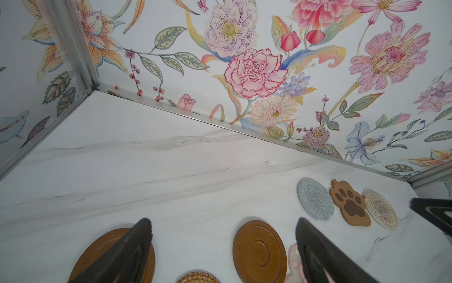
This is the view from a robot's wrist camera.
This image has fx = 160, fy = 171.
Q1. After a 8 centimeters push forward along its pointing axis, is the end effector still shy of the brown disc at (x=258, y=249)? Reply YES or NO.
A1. YES

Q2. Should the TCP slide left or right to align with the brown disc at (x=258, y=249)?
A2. right

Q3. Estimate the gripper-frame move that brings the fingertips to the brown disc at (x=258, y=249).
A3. right 7.0 centimeters, then down 23.5 centimeters, then forward 12.5 centimeters

